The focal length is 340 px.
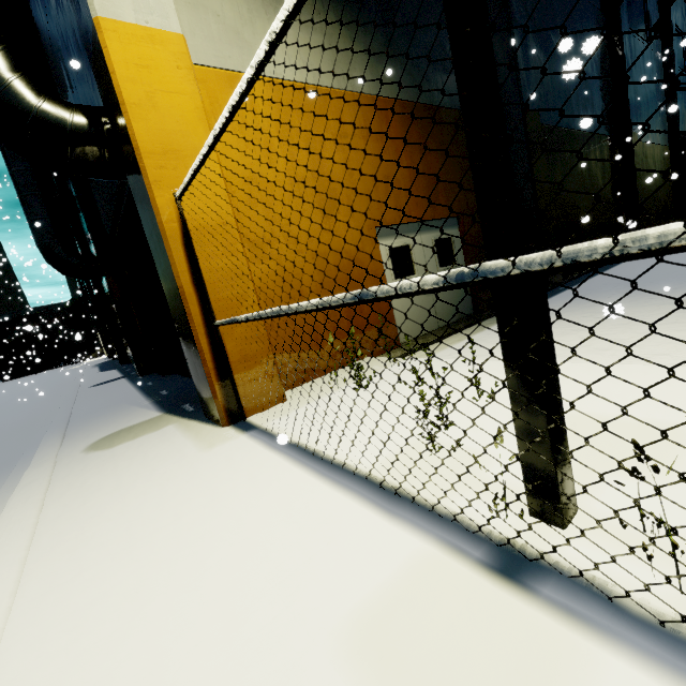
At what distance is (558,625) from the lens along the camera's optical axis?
1326 mm

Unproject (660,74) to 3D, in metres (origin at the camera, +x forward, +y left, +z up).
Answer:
(20.17, -18.69, 15.79)

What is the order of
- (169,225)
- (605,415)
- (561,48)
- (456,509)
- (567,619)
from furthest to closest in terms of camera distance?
(561,48) → (169,225) → (605,415) → (456,509) → (567,619)

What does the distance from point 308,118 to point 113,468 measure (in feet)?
20.0

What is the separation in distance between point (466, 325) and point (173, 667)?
7.45 metres

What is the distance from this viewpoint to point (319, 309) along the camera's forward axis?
2.48 metres

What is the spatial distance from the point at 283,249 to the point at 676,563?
545cm

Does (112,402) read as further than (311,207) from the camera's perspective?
Yes

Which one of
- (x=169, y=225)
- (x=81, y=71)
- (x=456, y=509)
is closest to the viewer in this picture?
(x=456, y=509)

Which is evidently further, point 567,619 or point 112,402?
point 112,402

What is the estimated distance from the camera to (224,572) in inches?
79.4

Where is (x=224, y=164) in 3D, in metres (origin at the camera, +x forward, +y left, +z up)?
(5.10, 1.76, 2.65)

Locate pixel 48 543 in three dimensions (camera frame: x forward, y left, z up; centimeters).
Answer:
(280, 240, -164)

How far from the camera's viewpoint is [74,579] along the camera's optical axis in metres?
2.28

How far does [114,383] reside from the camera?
41.5 ft

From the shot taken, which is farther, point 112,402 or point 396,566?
point 112,402

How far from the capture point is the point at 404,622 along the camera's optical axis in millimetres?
1479

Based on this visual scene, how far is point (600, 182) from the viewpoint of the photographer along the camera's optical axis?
14242 mm

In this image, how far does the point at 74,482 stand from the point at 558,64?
17.5m

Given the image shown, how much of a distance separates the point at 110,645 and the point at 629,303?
847cm

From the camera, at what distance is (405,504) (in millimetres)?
2211

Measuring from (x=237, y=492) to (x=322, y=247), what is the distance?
14.5 feet

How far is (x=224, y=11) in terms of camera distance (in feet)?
16.8
